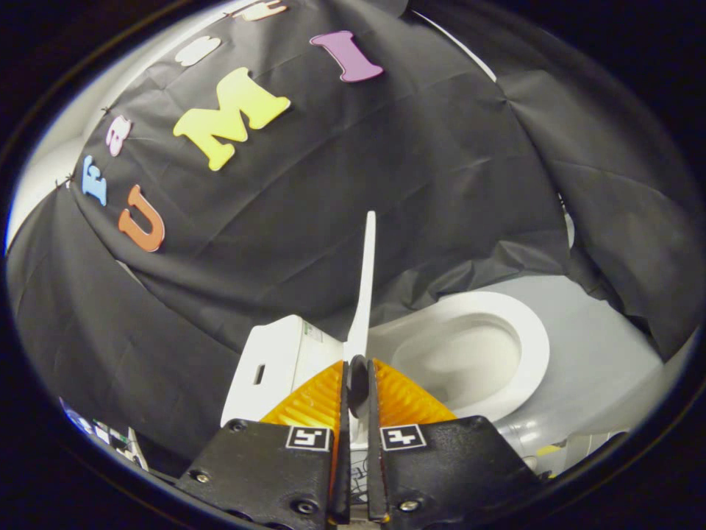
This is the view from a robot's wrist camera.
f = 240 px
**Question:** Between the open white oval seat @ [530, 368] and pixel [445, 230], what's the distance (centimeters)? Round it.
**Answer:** 80

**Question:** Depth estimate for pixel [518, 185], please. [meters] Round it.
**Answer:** 0.69

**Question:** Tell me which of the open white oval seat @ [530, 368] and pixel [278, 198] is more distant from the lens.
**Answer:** pixel [278, 198]

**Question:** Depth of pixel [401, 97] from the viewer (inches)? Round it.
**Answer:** 24

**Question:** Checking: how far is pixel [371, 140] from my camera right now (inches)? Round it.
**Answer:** 29

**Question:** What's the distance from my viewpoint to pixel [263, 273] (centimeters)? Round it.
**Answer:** 108

